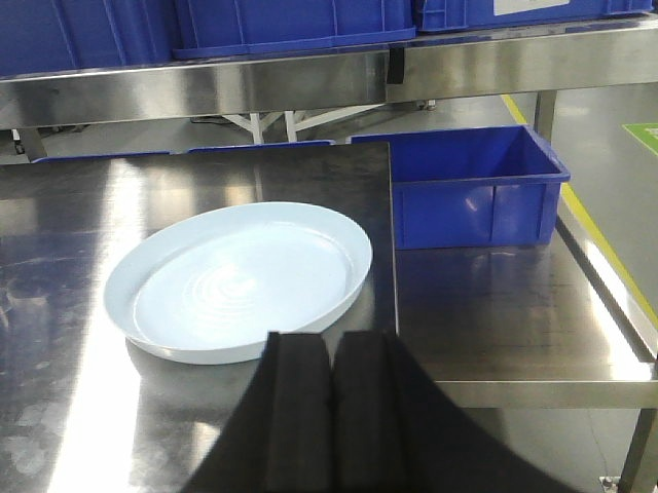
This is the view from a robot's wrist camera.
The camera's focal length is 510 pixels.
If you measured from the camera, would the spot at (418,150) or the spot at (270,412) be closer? spot at (270,412)
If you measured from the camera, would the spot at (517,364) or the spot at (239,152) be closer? spot at (239,152)
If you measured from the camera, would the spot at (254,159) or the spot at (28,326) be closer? spot at (28,326)
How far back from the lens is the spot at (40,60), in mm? 667
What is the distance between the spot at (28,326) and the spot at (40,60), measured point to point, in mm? 453
